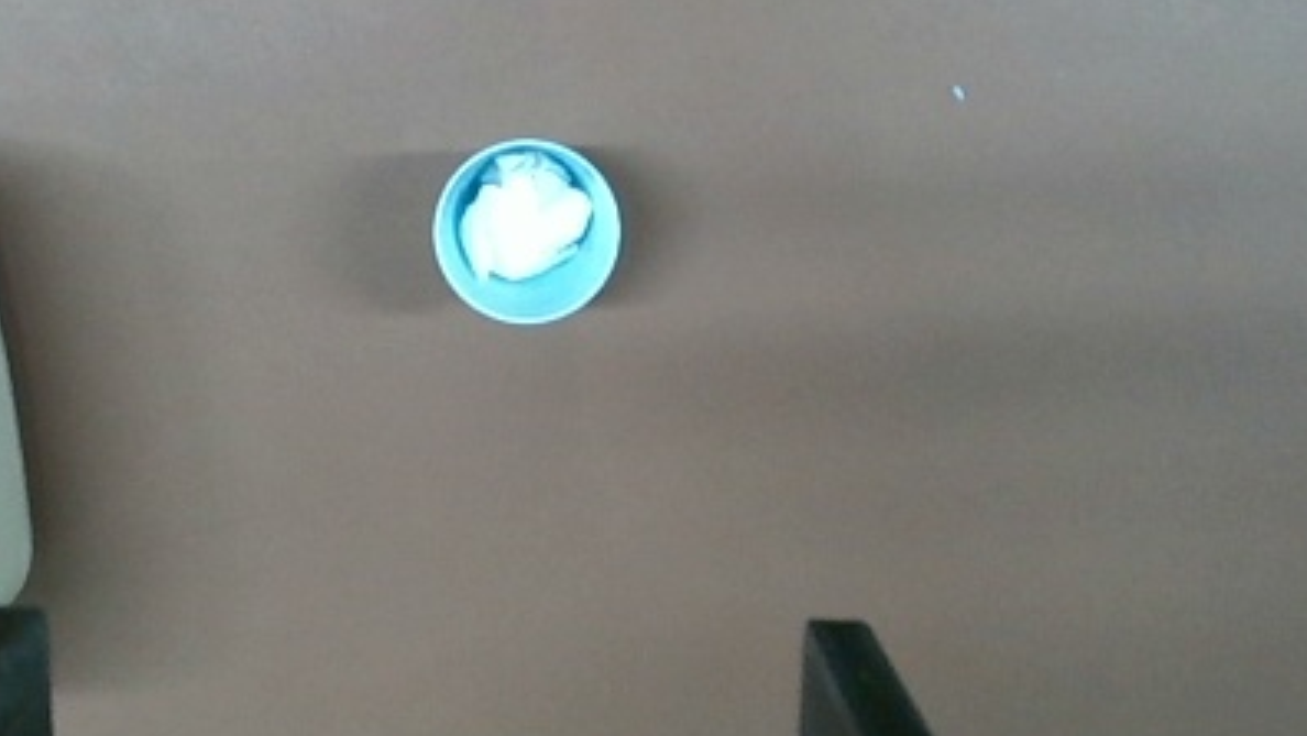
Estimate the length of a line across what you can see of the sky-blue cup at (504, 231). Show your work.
Actual size ≈ 8.1 cm
Edge pixels: (434, 231), (618, 231)
Apparent size = 618 - 434 = 184 px
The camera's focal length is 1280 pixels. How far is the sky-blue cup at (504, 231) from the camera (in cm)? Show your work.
Depth = focal length × actual size / apparent size = 1280 × 8.1 / 184 = 56.3 cm
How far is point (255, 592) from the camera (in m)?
0.64
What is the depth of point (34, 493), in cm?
63.1
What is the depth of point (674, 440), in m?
0.62
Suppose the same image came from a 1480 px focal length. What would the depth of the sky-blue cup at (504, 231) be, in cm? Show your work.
Depth = focal length × actual size / apparent size = 1480 × 8.1 / 184 = 65.2 cm
